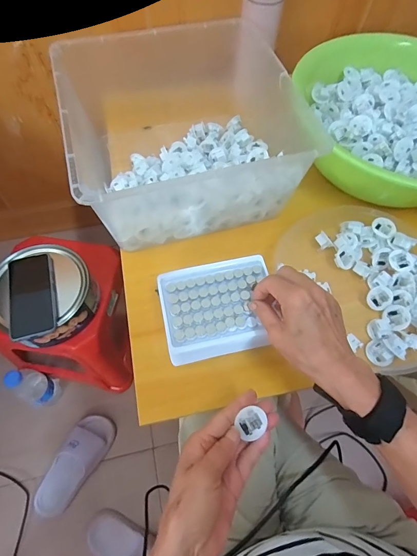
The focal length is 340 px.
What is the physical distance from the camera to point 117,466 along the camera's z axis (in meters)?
0.80

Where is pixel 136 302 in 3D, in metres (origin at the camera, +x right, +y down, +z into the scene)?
(-0.096, 0.032, 0.447)

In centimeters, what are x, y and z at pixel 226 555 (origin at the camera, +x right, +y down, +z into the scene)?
(2.0, 30.7, 37.1)

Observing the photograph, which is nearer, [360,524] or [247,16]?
[360,524]

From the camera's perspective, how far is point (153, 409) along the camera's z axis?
0.39 m

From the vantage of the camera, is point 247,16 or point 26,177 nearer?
point 247,16

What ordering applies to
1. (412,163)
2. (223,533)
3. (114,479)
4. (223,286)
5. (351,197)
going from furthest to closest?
(114,479) > (351,197) > (412,163) > (223,286) > (223,533)

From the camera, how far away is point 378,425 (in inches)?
10.91

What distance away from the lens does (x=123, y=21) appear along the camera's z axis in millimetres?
601

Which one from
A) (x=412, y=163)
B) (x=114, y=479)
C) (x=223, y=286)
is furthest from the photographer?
(x=114, y=479)

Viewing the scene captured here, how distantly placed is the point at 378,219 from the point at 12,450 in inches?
37.46

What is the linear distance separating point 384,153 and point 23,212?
94.6 cm

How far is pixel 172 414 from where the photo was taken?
39.2 centimetres

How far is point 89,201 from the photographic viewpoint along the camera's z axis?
34.5 cm

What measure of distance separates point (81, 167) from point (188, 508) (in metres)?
0.44

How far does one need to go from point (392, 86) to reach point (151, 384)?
1.915ft

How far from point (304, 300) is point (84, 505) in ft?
2.49

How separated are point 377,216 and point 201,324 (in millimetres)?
306

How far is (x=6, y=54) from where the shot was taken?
0.63 meters

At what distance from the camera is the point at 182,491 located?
27.0 cm

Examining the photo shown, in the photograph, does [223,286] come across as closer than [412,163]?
Yes

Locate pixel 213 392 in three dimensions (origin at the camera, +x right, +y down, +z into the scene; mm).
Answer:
(6, 137, 402)

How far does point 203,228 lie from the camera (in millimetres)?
478
